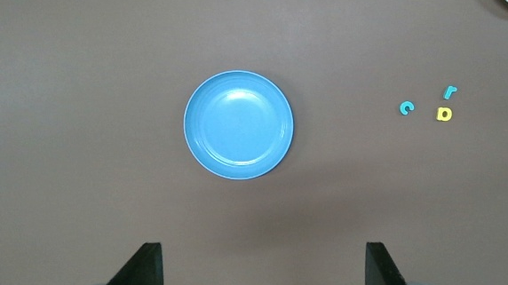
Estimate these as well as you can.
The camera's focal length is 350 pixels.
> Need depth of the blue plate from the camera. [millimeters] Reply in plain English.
Maybe 637 millimeters.
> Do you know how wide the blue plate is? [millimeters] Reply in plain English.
About 200 millimeters, judging by the image.
